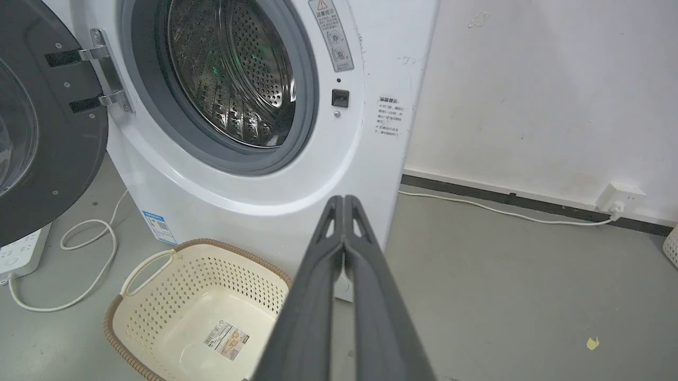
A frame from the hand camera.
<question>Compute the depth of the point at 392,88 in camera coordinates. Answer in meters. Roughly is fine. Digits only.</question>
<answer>0.30</answer>
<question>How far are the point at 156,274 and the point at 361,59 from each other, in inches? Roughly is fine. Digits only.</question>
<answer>22</answer>
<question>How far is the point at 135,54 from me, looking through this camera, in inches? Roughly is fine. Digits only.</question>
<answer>16</answer>
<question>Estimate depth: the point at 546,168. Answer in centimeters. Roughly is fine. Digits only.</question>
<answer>79</answer>
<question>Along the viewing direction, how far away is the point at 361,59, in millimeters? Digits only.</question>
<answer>296</answer>
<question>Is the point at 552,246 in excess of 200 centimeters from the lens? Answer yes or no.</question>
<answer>No.</answer>
